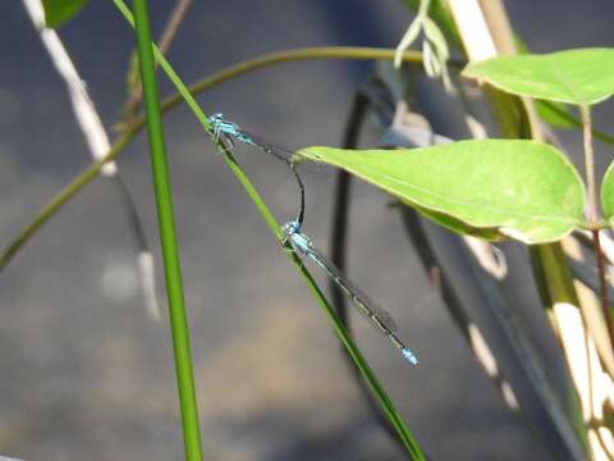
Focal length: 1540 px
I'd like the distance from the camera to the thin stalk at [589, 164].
~22.5 cm.

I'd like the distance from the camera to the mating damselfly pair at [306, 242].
~27.1 cm.

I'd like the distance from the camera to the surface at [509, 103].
~26.4 cm.

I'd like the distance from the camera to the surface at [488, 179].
~21.5 cm.

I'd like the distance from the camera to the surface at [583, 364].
~25.3 cm.

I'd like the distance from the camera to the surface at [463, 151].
~21.8 cm.

